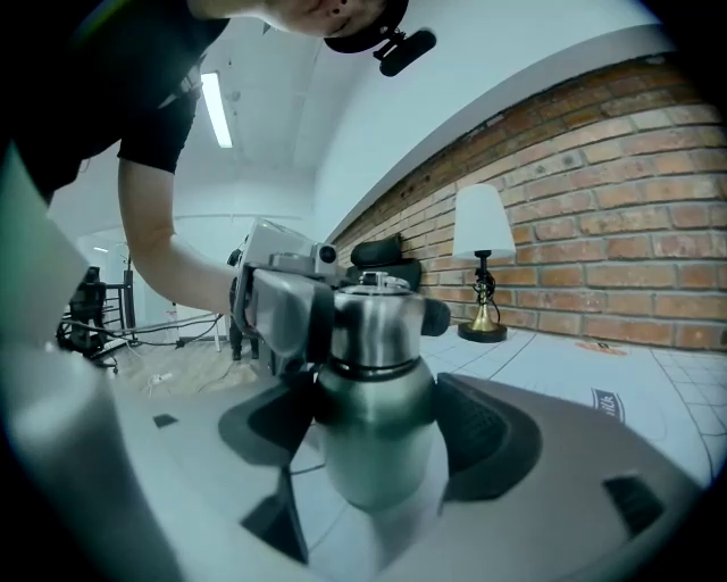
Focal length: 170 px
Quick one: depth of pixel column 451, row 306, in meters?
0.62 m
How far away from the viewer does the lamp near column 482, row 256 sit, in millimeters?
379 mm
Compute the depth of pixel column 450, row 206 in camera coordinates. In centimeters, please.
60 cm
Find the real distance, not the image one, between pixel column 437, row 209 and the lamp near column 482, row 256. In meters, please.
0.38 m
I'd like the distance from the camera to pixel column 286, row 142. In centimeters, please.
257 cm
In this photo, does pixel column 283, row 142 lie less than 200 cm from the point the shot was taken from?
No
